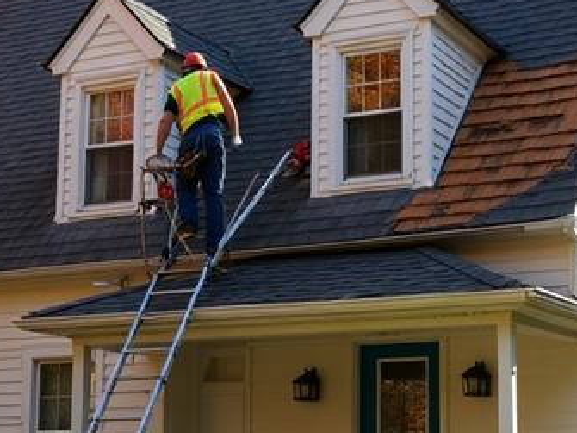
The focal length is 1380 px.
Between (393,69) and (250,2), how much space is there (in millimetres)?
4189

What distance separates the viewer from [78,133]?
15686 mm

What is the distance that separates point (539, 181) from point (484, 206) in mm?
549

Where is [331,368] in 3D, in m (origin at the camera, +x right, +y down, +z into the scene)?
(0.43, 1.50, 13.63)

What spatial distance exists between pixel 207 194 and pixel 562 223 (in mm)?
3391

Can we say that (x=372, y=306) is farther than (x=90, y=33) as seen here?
No

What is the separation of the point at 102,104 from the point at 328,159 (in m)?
3.09

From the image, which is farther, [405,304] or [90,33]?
[90,33]

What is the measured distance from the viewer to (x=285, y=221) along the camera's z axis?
13821 millimetres

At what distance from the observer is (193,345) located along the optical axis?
14068mm

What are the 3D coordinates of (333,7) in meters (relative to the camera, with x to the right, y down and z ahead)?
(0.46, -2.12, 14.18)

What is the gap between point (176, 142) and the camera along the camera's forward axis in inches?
591

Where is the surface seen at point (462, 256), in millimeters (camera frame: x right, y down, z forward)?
(1637, 373, 12974)

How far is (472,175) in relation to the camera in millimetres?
13273

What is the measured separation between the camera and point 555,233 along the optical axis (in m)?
12.3

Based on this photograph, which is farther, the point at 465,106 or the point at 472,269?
the point at 465,106

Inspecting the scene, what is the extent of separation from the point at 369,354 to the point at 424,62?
2.91 meters

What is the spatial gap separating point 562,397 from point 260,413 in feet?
10.0

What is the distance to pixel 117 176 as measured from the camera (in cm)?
1552

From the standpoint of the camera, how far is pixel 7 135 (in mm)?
17593

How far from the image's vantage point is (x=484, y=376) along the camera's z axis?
41.8 feet
